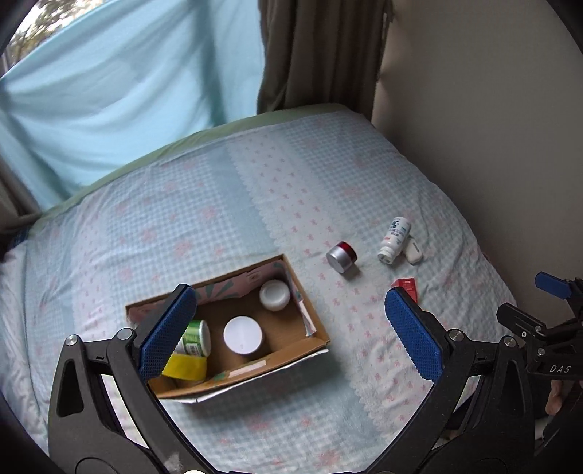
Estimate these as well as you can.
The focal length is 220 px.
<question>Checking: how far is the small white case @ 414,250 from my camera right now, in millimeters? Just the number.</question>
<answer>461</answer>
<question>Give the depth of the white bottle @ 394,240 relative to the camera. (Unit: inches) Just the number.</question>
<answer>17.5</answer>
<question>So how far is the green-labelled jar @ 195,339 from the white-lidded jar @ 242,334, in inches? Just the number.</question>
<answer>3.3</answer>
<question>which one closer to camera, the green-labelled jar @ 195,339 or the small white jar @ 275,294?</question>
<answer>green-labelled jar</answer>
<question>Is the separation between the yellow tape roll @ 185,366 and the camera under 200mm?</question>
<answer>no</answer>
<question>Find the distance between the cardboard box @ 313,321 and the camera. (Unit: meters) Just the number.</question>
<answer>0.324</answer>
